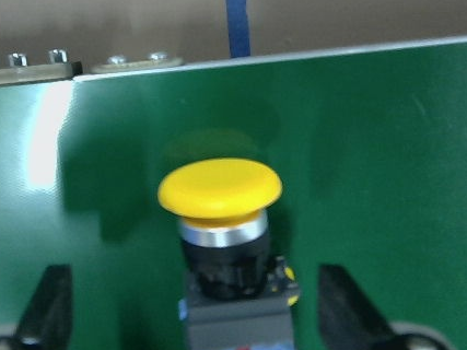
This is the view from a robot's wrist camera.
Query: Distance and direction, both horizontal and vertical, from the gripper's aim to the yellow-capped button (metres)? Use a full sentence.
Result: Along its own axes, the gripper should go toward the yellow-capped button by 0.007 m to the right and 0.027 m up.
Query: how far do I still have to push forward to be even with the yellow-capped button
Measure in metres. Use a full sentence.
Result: Measured along the approach axis, the fingertips are short of the yellow-capped button by 0.012 m.
